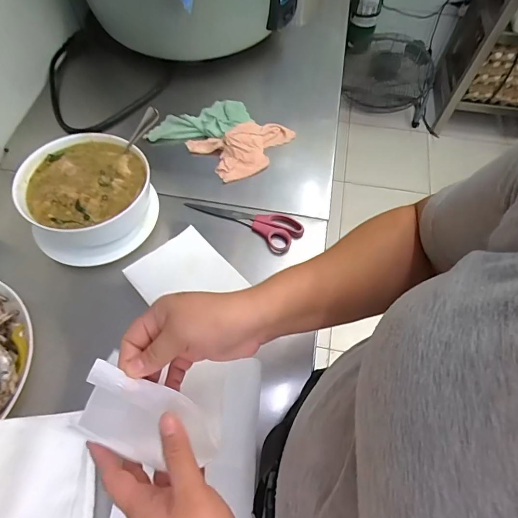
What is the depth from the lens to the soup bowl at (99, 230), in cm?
56.0
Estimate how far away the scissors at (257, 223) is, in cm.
59.4
